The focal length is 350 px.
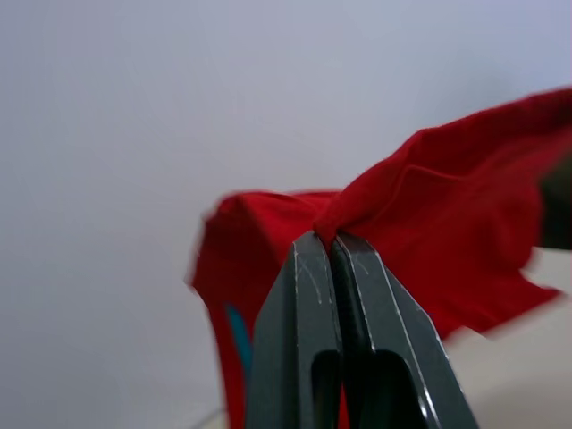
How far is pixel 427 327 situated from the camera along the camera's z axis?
0.062m

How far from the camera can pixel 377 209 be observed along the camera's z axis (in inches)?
3.98

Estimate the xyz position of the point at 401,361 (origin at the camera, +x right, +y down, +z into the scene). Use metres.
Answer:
(0.019, 0.025, 0.058)

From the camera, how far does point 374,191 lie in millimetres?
99

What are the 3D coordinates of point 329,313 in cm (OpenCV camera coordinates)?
(0.8, 1.8, 6.4)

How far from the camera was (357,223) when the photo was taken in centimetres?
9.6

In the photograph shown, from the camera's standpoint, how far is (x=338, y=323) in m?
0.063

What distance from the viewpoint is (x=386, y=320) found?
6.3 cm

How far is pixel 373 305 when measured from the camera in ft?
0.214

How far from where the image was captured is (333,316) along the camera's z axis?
64mm

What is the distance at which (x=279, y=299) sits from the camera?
68mm

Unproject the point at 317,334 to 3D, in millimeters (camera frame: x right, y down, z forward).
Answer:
(5, 21, 60)

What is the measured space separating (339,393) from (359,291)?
1.8 cm
